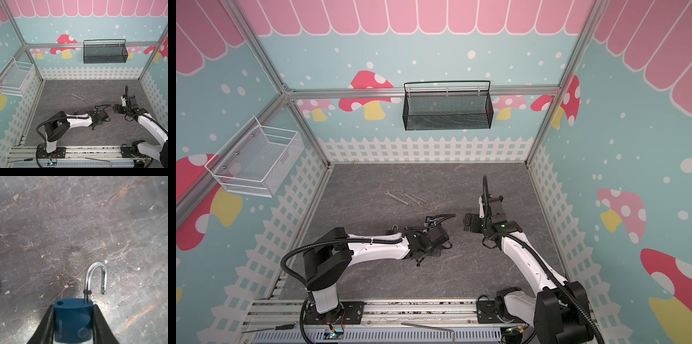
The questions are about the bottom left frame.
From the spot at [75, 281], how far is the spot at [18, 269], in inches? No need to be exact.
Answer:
Estimated: 3 inches.
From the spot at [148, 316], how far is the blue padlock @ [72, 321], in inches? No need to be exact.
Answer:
Estimated: 5 inches.
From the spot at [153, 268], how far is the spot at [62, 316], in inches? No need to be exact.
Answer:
Estimated: 6 inches.
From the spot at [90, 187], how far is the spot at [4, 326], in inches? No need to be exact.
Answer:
Estimated: 8 inches.
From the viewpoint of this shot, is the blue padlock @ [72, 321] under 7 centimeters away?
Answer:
no
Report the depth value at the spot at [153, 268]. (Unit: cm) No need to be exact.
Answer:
Close to 16 centimeters.
